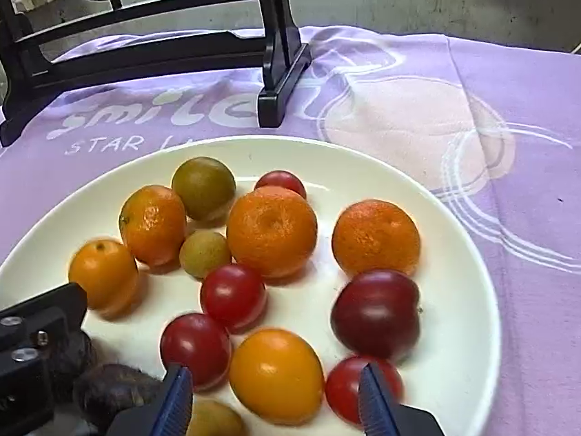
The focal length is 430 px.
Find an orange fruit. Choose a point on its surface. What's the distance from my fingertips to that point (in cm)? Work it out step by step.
Where the fingertips would meet: pixel (280, 383), depth ≈ 12.9 cm
Orange fruit: pixel (272, 223), depth ≈ 19.9 cm
Ahead = object depth - fingertip depth = 19.9 - 12.9 = 7.0 cm
Right of the fingertips ≈ -0.3 cm
Down from the fingertips ≈ -5.6 cm
Straight-line distance = √(ahead² + right² + down²) = √(7.0² + (-0.3)² + (-5.6)²) = 9.0 cm
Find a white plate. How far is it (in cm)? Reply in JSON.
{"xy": [448, 373], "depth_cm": 16.2}
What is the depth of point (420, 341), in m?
0.183
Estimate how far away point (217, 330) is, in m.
0.174
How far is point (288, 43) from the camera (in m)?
0.362
